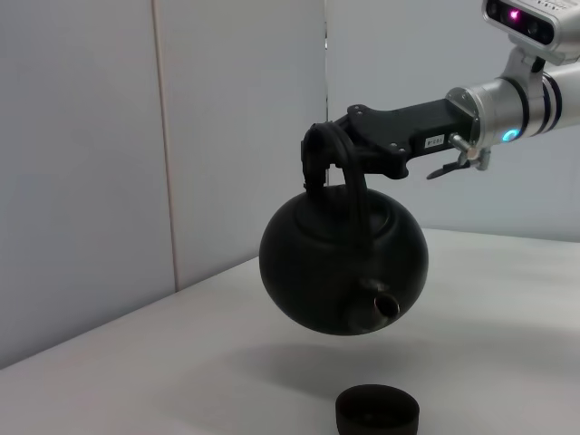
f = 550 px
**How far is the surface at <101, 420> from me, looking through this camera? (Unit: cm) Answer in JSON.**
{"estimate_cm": 38.3}

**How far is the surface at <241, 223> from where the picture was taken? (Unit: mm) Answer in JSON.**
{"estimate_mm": 735}

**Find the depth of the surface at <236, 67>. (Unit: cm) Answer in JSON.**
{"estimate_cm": 69.9}

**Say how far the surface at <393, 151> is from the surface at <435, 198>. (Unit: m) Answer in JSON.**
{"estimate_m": 0.521}

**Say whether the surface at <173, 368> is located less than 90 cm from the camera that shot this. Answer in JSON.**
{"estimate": true}

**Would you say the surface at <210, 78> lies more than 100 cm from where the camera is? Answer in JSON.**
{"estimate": false}

